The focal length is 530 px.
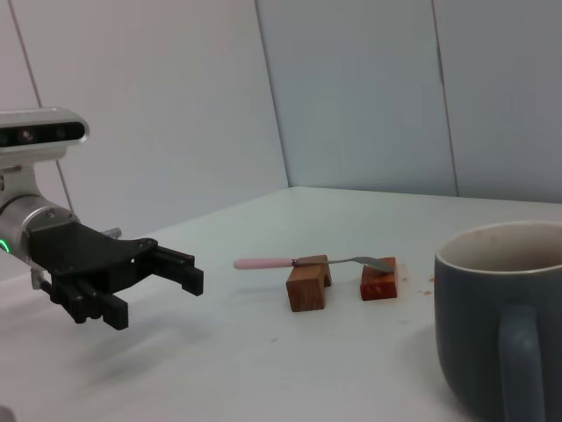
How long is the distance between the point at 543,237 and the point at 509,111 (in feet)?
1.227

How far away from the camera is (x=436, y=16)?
686 millimetres

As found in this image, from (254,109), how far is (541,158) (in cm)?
53.1

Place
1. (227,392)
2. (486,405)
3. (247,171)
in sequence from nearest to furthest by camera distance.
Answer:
(486,405) < (227,392) < (247,171)

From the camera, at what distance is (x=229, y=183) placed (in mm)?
987

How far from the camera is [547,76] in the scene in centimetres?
59.7

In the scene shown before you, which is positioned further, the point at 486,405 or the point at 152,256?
the point at 152,256

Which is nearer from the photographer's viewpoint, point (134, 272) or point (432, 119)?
point (134, 272)

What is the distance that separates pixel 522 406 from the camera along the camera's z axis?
249 millimetres

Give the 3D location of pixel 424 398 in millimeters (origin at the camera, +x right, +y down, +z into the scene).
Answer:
(81, 110, 316)

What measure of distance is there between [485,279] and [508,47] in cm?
44.4

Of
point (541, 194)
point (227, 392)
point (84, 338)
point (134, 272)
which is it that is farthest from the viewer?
point (541, 194)

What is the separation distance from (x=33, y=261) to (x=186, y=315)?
0.480 ft

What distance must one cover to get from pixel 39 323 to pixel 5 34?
0.419 m

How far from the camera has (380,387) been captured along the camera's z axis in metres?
0.336

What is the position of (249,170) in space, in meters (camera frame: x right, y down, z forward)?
(-0.071, -0.080, 1.010)

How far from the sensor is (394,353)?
37.0 cm

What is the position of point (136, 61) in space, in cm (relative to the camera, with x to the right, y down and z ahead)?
(-24.1, -24.2, 85.9)

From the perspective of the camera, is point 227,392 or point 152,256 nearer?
point 227,392

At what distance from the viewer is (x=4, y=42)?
744mm

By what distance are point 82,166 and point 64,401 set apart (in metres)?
0.502

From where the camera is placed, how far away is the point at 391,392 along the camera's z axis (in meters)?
0.328

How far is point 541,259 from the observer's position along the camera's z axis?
1.042ft
